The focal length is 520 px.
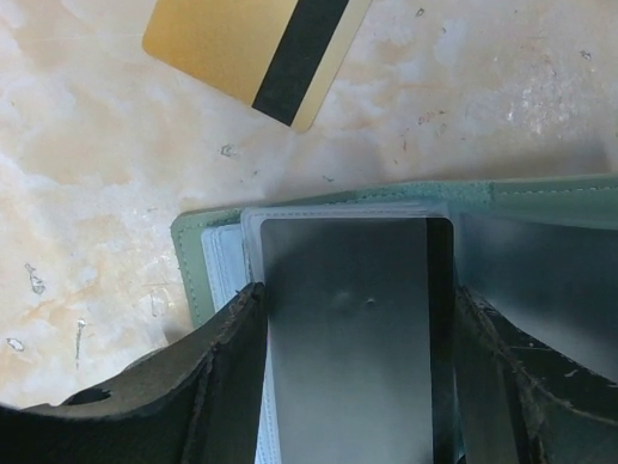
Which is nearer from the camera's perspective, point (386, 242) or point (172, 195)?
point (386, 242)

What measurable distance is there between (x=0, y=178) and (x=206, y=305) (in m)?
0.07

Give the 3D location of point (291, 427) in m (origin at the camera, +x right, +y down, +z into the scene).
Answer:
(-0.005, 0.061, 0.162)

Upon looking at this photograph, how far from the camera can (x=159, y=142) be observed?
161mm

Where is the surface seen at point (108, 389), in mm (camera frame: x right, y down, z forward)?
(-30, 24, 81)

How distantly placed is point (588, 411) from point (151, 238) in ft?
0.46

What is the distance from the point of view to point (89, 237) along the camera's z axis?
6.77 inches

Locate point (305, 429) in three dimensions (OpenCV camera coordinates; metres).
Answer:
(-0.001, 0.061, 0.161)

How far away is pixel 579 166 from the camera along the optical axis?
0.15 metres

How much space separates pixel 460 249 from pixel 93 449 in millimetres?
110

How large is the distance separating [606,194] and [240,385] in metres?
0.10

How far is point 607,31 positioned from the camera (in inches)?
5.35

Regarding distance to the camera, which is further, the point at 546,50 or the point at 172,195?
the point at 172,195

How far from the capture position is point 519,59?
14.1 cm

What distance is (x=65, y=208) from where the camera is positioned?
17.1cm

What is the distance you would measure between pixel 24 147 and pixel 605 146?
0.576ft

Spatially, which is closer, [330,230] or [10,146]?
[330,230]

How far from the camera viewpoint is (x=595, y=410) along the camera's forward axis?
0.06 m

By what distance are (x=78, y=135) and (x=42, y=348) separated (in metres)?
0.07

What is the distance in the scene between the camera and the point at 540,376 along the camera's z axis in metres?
0.08

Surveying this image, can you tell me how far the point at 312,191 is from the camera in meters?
0.16
